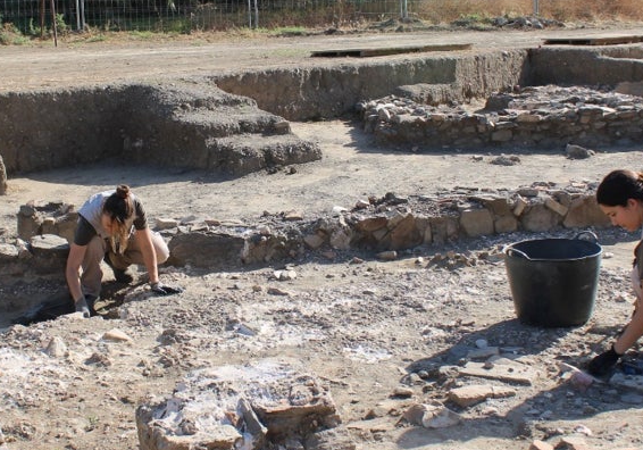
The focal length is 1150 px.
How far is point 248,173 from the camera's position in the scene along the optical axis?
10191 millimetres

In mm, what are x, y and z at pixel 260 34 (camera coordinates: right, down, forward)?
(-1004, -3138, 18897)

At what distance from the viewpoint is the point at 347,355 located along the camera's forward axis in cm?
566

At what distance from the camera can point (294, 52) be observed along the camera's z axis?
1483 cm

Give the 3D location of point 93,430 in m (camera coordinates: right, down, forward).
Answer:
(-0.95, 0.86, 4.79)

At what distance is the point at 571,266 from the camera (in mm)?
5716

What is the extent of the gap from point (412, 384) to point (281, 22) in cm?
1566

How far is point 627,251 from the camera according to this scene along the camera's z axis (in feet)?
24.5

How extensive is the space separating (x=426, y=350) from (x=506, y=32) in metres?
13.2

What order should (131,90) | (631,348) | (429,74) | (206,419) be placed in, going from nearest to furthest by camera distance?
(206,419)
(631,348)
(131,90)
(429,74)

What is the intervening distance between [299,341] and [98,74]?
7.74 meters

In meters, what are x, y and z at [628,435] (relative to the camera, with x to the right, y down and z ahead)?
(1.17, 0.80, 4.52)

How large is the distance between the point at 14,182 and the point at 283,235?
4194mm

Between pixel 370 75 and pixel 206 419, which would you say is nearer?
pixel 206 419

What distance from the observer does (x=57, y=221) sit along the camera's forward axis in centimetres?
808

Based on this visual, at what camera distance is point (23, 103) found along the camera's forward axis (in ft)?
36.2

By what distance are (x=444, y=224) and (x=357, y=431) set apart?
3.25 metres

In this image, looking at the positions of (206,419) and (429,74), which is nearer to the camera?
(206,419)

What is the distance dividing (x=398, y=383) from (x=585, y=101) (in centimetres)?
751

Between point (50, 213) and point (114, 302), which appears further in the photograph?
point (50, 213)

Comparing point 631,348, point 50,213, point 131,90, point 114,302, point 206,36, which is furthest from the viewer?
point 206,36

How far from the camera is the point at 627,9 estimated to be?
2105 centimetres

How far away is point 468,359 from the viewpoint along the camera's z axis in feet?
18.2
